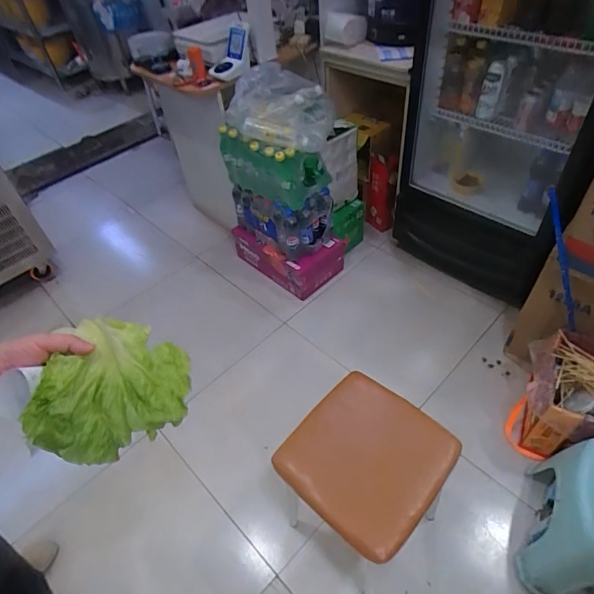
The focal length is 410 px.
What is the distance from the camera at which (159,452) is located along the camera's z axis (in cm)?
133.9

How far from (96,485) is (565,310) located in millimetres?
1505

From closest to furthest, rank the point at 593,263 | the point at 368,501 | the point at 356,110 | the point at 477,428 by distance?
the point at 368,501 < the point at 593,263 < the point at 477,428 < the point at 356,110

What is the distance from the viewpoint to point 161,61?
5.641ft

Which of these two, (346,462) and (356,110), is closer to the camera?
(346,462)

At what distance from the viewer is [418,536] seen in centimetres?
113.4

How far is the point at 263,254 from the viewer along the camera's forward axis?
1.803 m

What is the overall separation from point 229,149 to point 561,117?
3.607ft

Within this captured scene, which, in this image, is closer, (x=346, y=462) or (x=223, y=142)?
(x=346, y=462)

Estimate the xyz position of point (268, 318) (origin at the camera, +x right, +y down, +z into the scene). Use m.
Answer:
(-0.117, 0.087, 1.696)

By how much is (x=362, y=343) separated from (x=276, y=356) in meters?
0.338

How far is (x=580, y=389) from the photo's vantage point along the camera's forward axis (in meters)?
1.173

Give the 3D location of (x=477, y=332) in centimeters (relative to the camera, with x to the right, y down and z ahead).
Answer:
(68.1, 13.3, 155.5)

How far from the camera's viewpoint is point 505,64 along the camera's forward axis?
1.248m

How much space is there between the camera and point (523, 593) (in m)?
1.021

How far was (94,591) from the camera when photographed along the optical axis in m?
1.103

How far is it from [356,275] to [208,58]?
1094 mm

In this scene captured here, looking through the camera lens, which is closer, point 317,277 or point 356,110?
point 317,277

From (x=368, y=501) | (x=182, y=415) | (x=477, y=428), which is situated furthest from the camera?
(x=477, y=428)

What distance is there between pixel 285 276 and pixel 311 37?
1.102 m

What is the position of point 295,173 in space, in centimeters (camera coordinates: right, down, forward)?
(-0.4, -43.9, 146.7)

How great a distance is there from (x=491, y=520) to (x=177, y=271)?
166.0 centimetres

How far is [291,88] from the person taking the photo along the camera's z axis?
4.835ft
